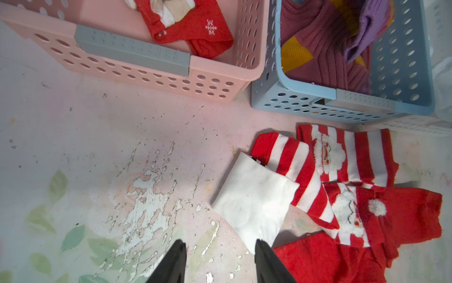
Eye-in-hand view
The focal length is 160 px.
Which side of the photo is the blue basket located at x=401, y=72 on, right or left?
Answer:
Right
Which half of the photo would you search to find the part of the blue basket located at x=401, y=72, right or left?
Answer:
Right
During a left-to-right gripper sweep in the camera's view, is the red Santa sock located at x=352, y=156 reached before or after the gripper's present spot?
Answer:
After
